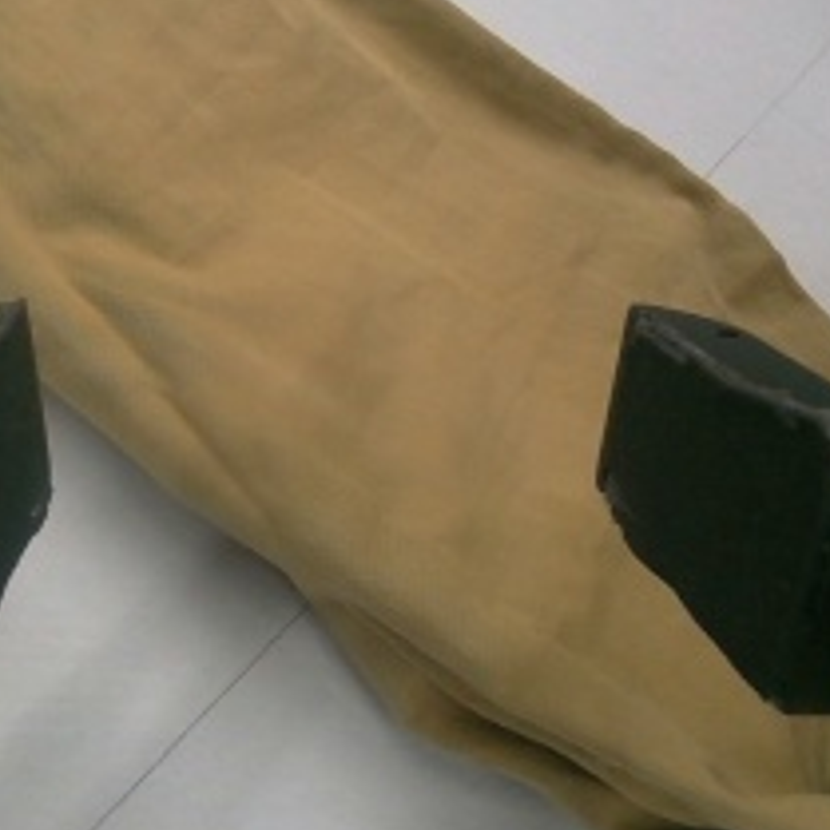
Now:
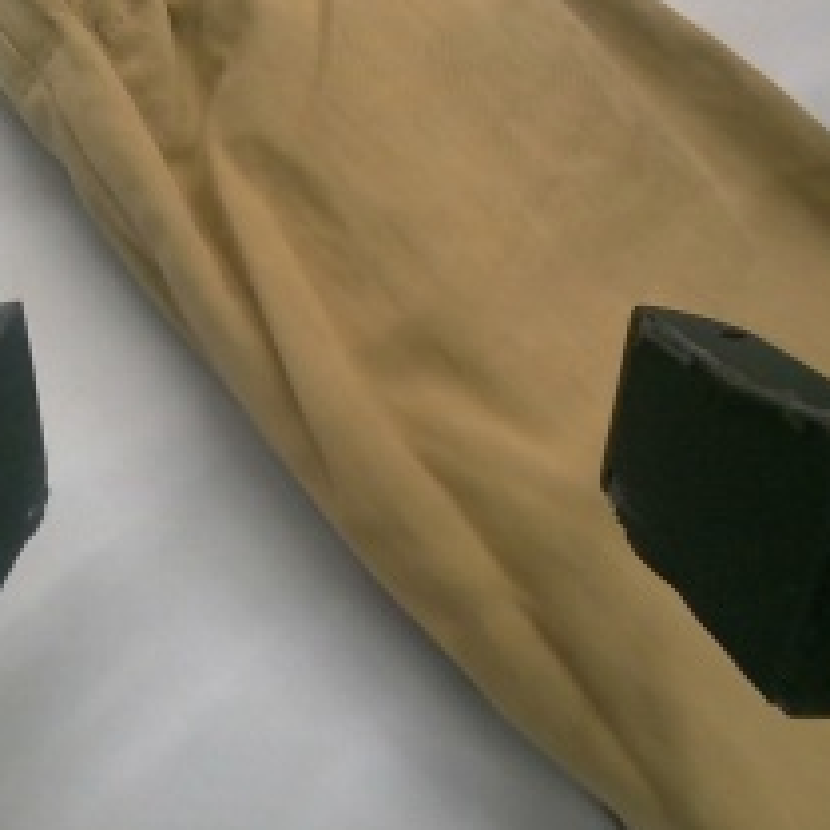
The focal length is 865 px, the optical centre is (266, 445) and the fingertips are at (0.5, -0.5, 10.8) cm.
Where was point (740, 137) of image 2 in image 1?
[419, 42]
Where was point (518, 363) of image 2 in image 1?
[165, 210]
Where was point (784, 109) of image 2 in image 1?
[450, 14]
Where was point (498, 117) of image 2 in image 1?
[160, 22]
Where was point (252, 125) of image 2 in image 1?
out of view
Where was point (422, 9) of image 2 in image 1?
out of view
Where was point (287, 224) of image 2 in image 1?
out of view
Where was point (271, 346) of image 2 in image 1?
out of view
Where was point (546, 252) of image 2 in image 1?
[205, 129]
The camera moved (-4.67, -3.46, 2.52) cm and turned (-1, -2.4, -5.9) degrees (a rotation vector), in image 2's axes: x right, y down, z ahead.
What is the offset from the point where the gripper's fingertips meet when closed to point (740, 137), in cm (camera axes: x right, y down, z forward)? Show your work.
Match in image 1: (419, 42)
Lens distortion: small
With the camera's turn undone = (419, 42) rotated by (1, 2.4, 5.9) degrees = (500, 40)
Shift in x = 500 - 740 = -240 px
Pixels from centre = 500 - 266 = 234 px
Depth = (focal length * move right - pixels from centre * move ahead) / shift = (865 * (-4.67) - 234 * 2.52) / (-240) = (-4039.55 - 589.68) / (-240) = -4629.23 / (-240) = 19.3 cm
Right of the camera ~ 10.7 cm
Down from the camera ~ -7.0 cm
From the fingertips = (right, down, depth) - fingertips = (10.7, -7.0, 19.3) - (0.5, -0.5, 10.8) = (10.2, -6.5, 8.5) cm
Between the fingers? no
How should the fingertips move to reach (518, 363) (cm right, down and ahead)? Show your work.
Match in image 1: (165, 210)
Lens distortion: small
With the camera's turn undone = (165, 210) rotated by (1, 2.4, 5.9) degrees = (227, 187)
Shift in x = 227 - 518 = -291 px
Pixels from centre = 227 - 266 = -39 px
Depth = (focal length * move right - pixels from centre * move ahead) / shift = (865 * (-4.67) - (-39) * 2.52) / (-291) = (-4039.55 - (-98.28)) / (-291) = -3941.27 / (-291) = 13.5 cm
Right of the camera = (x - centre x) * depth / focal length = (518 - 266) * 13.5 / 865 = 3.9 cm
Down from the camera = (y - centre y) * depth / focal length = (363 - 445) * 13.5 / 865 = -1.3 cm
From the fingertips = (right, down, depth) - fingertips = (3.9, -1.3, 13.5) - (0.5, -0.5, 10.8) = (3.4, -0.8, 2.7) cm
Between the fingers? no
